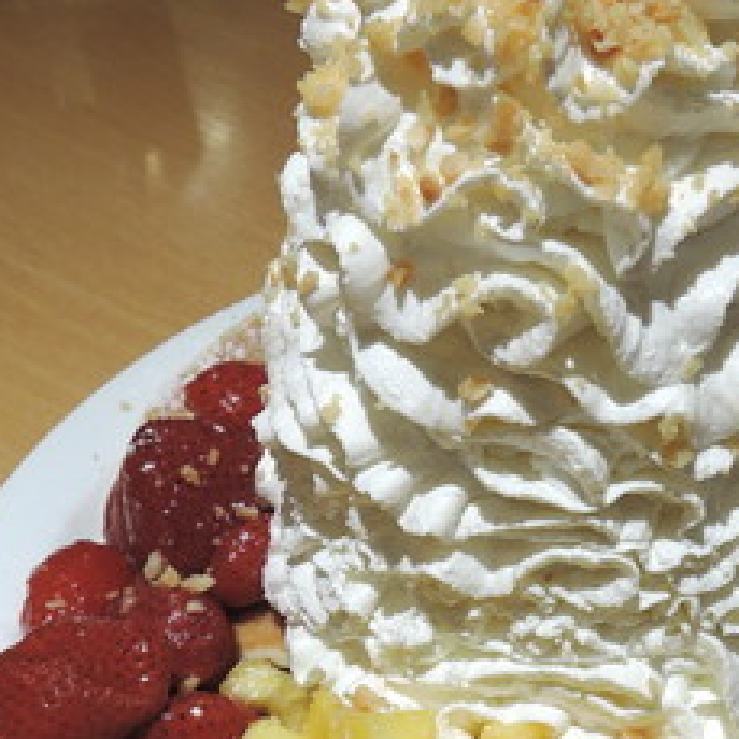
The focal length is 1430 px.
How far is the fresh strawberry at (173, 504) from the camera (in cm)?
27.1
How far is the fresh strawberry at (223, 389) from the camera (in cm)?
29.8
